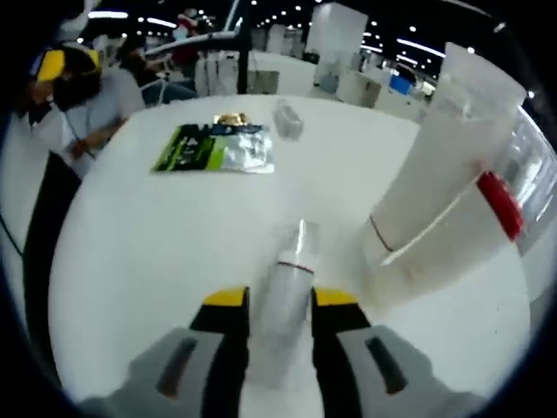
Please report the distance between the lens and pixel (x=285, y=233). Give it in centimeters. Roughly 16.1 centimetres
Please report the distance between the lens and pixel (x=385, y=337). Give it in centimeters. Roughly 4.8 centimetres
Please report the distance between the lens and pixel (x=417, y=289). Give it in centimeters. Roughly 8.3 centimetres
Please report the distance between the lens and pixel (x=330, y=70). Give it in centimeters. Roughly 320.6 centimetres
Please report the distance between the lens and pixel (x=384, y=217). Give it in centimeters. Roughly 11.5 centimetres
